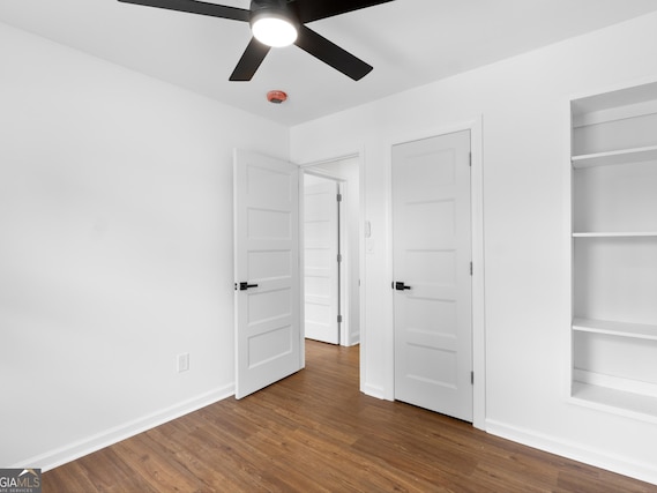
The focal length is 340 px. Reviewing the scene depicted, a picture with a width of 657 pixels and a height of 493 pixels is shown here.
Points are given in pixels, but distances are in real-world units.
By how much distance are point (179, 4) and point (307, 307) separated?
3904mm

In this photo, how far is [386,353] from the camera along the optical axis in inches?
114

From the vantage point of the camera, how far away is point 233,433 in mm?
2428

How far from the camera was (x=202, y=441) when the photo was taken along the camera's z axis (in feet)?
7.69

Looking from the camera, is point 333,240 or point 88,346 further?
point 333,240

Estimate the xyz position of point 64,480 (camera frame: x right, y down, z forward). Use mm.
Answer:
(-1497, 1329, 1980)

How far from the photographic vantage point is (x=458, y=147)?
252 cm

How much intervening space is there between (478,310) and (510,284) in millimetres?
286

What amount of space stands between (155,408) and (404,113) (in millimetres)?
3001

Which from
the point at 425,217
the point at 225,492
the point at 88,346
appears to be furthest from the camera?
the point at 425,217

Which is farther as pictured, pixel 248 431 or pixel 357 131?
pixel 357 131

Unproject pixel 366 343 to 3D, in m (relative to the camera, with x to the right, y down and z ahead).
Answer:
(0.34, 0.86, 3.04)

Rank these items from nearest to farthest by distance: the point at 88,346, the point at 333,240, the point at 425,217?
1. the point at 88,346
2. the point at 425,217
3. the point at 333,240

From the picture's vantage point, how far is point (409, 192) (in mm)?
2778

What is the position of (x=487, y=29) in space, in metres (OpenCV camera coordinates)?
(0.94, -1.28, 1.98)

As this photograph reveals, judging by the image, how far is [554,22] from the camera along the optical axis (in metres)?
1.91

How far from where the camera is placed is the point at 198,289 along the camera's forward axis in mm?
2858

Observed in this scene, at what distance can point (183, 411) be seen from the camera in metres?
2.72

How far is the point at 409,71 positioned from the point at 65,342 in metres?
2.91

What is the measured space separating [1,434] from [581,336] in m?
3.52

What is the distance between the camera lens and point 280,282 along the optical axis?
3.36m

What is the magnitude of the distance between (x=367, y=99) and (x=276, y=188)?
116 cm

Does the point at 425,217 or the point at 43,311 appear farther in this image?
the point at 425,217
